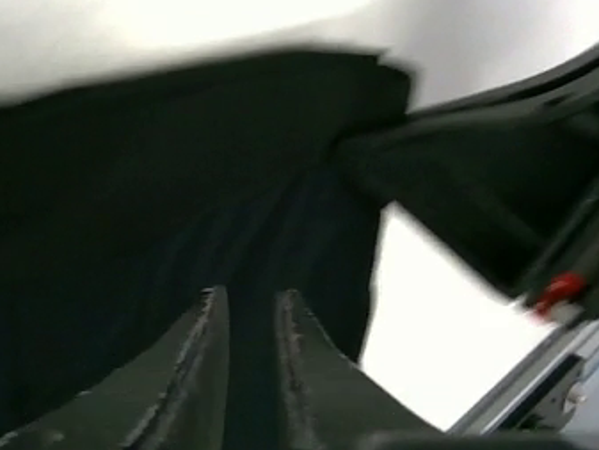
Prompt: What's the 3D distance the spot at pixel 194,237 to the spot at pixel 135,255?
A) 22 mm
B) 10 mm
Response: A) 22 mm

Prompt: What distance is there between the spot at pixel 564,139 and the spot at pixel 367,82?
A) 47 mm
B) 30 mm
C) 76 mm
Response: C) 76 mm

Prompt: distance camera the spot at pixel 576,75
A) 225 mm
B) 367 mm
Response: A) 225 mm

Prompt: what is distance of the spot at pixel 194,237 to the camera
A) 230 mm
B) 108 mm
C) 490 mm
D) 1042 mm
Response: A) 230 mm

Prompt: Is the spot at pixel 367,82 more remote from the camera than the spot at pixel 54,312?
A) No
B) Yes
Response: B) Yes

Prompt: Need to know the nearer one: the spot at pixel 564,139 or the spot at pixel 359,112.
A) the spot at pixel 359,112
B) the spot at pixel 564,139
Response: B) the spot at pixel 564,139

